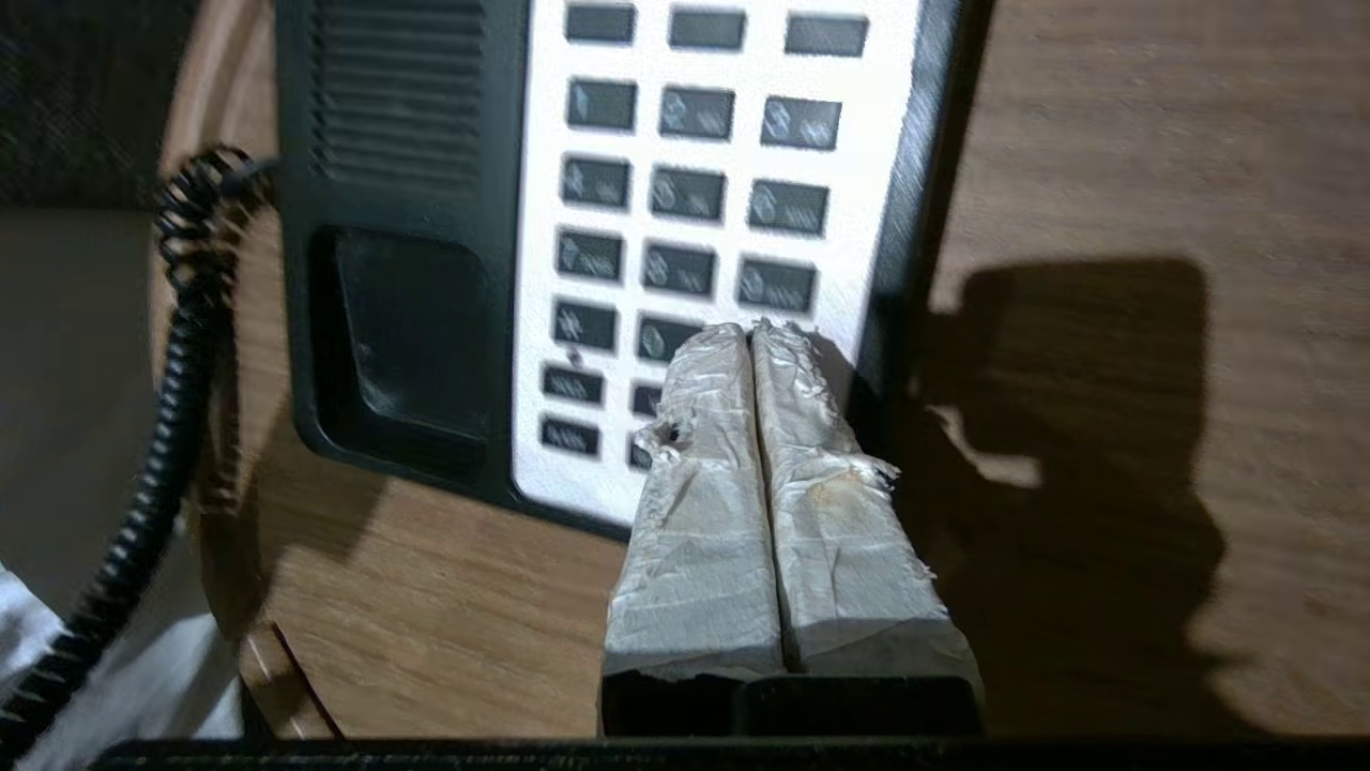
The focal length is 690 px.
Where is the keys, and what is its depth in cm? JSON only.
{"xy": [686, 193], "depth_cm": 13.4}
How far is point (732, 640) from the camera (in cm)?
6.6
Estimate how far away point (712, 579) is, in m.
0.07
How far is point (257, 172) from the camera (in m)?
0.20
